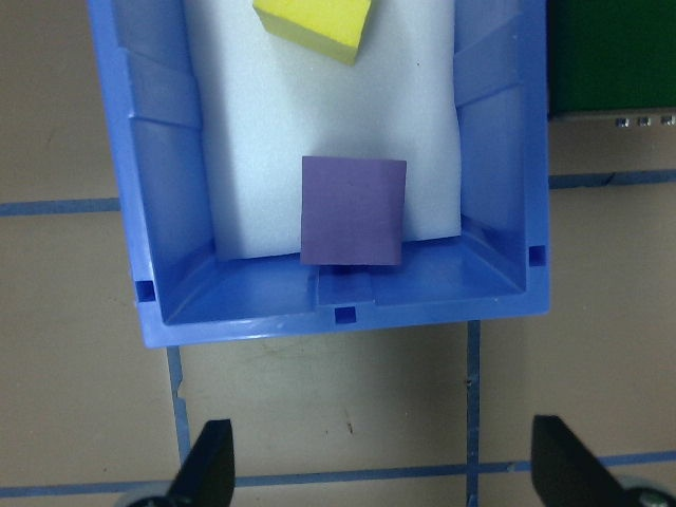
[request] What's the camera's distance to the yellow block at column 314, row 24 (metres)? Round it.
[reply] about 0.26 metres
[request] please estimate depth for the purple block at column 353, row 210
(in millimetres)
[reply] about 278 millimetres
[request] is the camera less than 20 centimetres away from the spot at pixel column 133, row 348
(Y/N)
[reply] N
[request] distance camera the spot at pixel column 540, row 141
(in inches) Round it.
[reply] about 9 inches
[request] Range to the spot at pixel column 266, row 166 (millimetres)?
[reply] about 331 millimetres
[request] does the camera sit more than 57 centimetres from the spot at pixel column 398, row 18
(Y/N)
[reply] N
